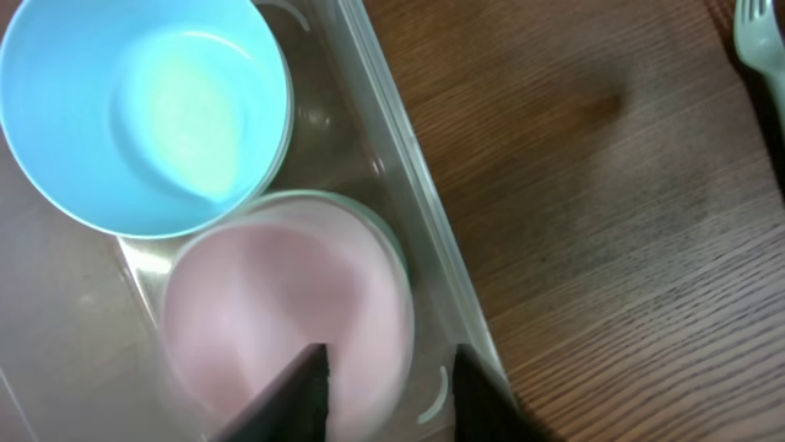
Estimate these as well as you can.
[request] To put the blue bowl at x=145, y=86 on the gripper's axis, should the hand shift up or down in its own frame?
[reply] up
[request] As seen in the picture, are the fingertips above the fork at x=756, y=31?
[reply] no
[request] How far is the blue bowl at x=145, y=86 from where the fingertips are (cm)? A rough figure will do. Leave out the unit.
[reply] 20
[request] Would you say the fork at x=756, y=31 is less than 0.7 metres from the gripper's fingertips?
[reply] yes
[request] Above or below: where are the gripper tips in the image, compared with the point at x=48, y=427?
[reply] above
